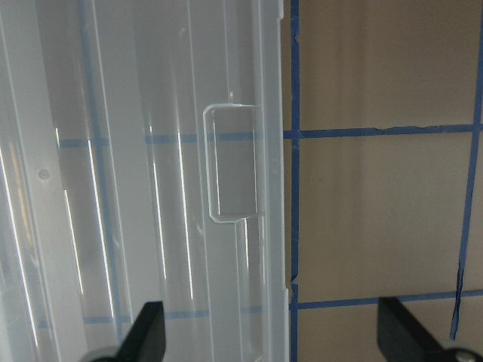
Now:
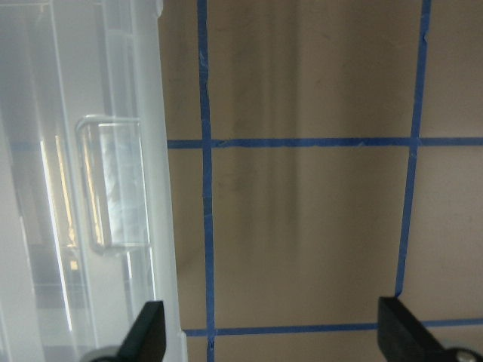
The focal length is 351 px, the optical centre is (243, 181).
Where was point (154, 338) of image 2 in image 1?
on the gripper
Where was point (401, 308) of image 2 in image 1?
on the gripper
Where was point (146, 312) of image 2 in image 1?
on the gripper
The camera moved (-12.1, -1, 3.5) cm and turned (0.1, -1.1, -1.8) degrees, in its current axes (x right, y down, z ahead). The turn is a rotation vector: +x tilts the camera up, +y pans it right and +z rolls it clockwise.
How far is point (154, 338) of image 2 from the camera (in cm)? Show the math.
Same point in image 1: it moves with the camera, so can't triangulate
Estimated depth ~ 12.9 cm
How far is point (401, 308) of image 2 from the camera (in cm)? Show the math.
Same point in image 1: it moves with the camera, so can't triangulate
Estimated depth ~ 13.2 cm
